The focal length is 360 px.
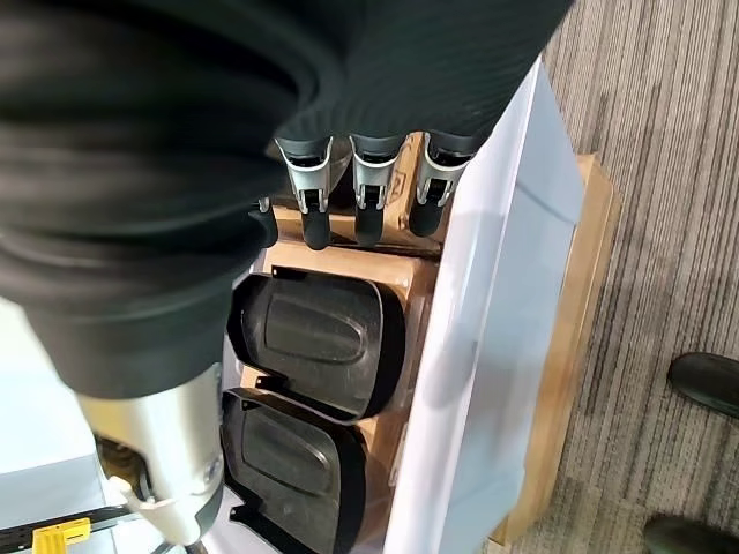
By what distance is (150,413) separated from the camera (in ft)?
0.216

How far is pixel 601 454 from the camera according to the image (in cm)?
54.8

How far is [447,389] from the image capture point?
0.678 ft

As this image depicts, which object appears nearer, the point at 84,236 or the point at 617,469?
the point at 84,236

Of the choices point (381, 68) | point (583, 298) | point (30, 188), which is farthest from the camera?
point (583, 298)

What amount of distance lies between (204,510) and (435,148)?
11.7 centimetres

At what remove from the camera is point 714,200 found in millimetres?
486

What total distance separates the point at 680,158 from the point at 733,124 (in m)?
0.071

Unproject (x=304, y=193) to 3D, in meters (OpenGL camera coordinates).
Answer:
(-0.020, 0.043, -0.153)

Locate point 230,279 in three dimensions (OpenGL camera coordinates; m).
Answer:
(-0.021, 0.002, -0.061)

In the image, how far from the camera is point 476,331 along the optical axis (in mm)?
210

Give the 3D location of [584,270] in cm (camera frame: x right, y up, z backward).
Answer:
(29.8, 3.1, -46.8)

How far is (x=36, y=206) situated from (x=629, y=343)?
0.662 m

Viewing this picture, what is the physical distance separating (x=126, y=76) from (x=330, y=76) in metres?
0.033

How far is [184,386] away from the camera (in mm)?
66

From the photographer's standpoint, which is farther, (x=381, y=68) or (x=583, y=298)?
(x=583, y=298)

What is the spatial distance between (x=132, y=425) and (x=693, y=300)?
65.6 cm

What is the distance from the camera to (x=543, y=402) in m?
0.448

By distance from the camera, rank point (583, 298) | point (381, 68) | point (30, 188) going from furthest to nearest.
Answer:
point (583, 298) > point (381, 68) > point (30, 188)

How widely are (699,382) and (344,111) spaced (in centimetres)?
61.8

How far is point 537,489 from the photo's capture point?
511 mm

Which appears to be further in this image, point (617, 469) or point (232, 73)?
point (617, 469)

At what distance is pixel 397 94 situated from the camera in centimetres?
7.3
